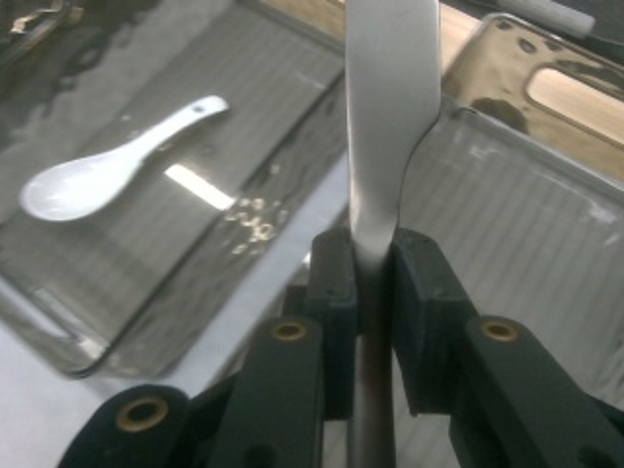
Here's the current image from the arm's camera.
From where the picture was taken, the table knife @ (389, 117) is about 0.085 metres away.
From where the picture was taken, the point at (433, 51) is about 0.084 metres away.
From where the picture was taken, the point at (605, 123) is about 0.233 metres away.
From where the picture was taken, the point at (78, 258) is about 0.264 metres away.
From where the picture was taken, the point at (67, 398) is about 0.237 metres away.
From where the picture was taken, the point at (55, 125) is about 0.294 metres away.
